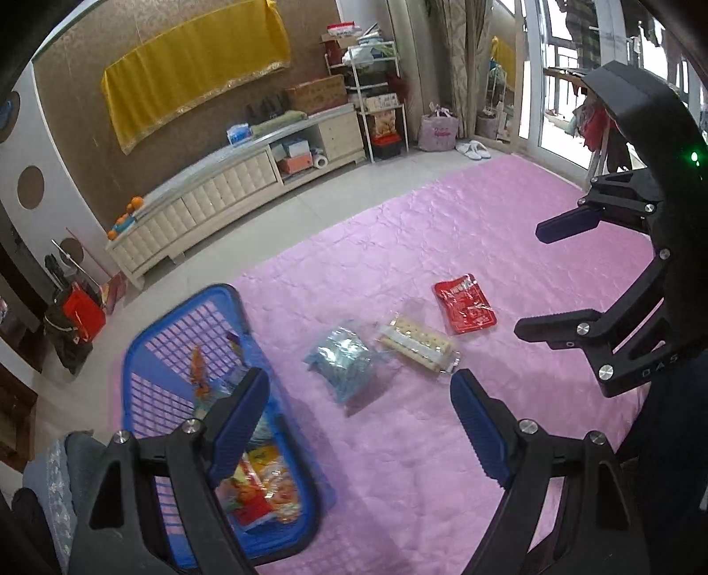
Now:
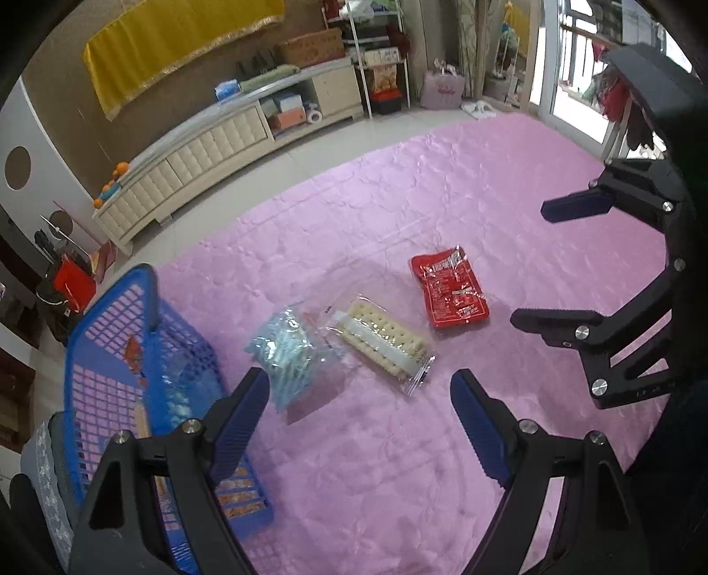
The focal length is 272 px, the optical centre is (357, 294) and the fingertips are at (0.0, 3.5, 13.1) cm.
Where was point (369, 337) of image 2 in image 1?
[410, 343]
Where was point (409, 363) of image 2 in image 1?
[442, 360]
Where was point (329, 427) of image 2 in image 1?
[382, 416]
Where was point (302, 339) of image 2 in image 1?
[360, 345]
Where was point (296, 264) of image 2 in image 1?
[339, 293]
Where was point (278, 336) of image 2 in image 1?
[338, 344]
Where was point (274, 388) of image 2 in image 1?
[337, 387]
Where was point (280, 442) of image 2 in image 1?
[341, 433]
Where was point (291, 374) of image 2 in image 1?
[353, 373]
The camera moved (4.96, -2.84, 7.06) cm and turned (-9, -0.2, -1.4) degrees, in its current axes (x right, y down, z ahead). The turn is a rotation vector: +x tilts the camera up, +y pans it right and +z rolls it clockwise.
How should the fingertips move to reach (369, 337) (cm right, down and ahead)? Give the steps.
Same point in image 1: (410, 343)
Lens distortion: small
Without the rotation = (410, 343) rotated by (9, 0.2, 1.4) degrees = (409, 301)
Disparity in x = 409 - 369 = 40 px
Pixels from centre = 409 - 357 = 52 px
Depth = (focal length * move right - pixels from centre * move ahead) / disparity = (272 * 4.96 - 52 * 7.06) / 40 = (1349.12 - 367.12) / 40 = 982 / 40 = 24.6 cm
Right of the camera ~ 1.2 cm
Down from the camera ~ 4.0 cm
Offset = (right, down, depth) - fingertips = (1.2, 4.0, 24.6) - (0.0, 3.5, 13.1) = (1.2, 0.5, 11.5) cm
Is that point where the fingertips would close? no
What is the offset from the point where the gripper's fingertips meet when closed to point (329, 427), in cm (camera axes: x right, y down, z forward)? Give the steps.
Same point in image 1: (382, 416)
Lens distortion: small
Without the rotation = (382, 416) rotated by (9, 0.2, 1.4) degrees = (379, 368)
Disparity in y = 368 - 427 = -59 px
Pixels from centre = 368 - 294 = 74 px
Depth = (focal length * move down - pixels from centre * move ahead) / disparity = (272 * (-2.84) - 74 * 7.06) / (-59) = (-772.48 - 522.44) / (-59) = -1294.92 / (-59) = 21.9 cm
Right of the camera ~ -2.5 cm
Down from the camera ~ 11.8 cm
Offset = (right, down, depth) - fingertips = (-2.5, 11.8, 21.9) - (0.0, 3.5, 13.1) = (-2.5, 8.3, 8.8) cm
Is that point where the fingertips would close? no
